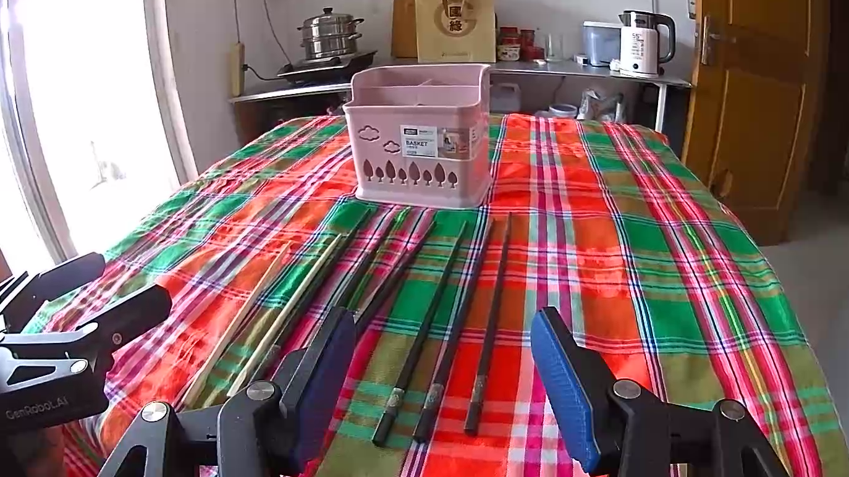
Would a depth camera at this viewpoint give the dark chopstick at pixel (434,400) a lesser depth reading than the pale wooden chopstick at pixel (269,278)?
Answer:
yes
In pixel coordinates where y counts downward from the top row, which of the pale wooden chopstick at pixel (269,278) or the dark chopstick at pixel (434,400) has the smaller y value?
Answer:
the pale wooden chopstick
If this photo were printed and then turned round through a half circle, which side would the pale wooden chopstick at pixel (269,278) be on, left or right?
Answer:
right
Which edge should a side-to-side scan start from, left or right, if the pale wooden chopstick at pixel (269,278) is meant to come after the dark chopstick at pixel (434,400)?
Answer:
right
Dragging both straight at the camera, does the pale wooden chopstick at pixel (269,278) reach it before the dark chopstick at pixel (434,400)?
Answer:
no
